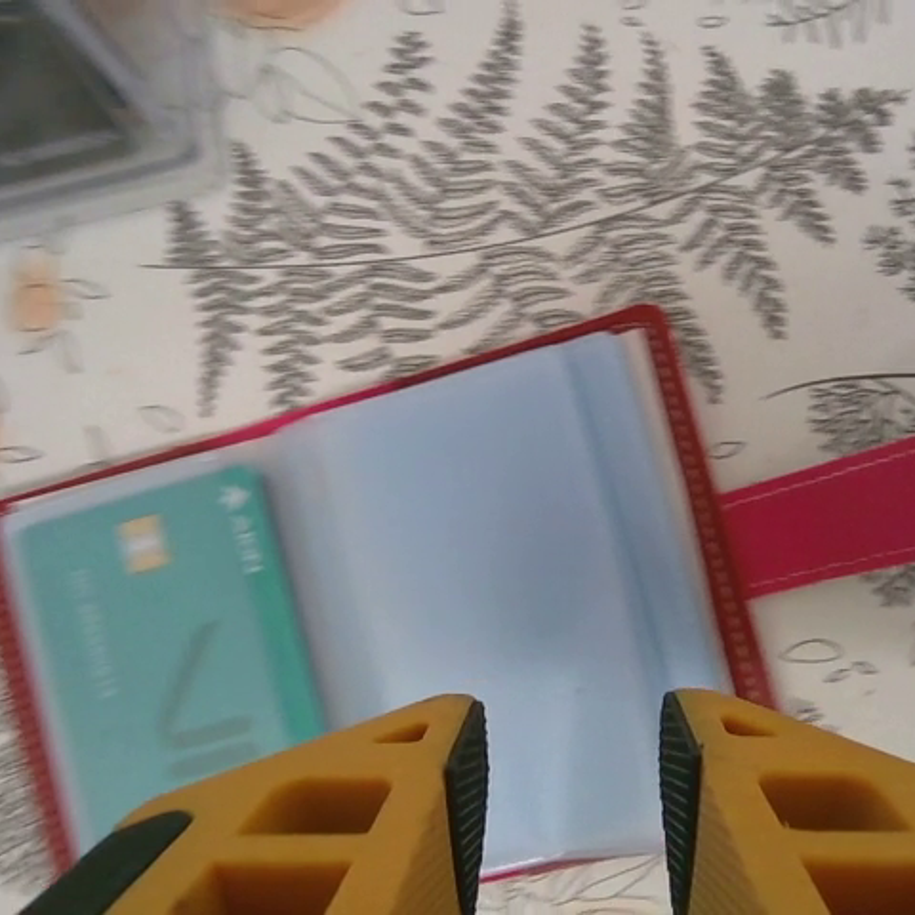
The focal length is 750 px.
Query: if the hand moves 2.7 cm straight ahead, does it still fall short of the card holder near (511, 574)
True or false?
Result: True.
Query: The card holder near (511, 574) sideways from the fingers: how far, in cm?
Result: I'd say 1.3 cm to the left.
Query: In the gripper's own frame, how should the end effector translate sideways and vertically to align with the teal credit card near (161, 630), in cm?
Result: The gripper should go 8.7 cm to the left and 3.1 cm down.
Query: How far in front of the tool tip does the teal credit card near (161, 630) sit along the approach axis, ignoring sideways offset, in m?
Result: It's 0.056 m.
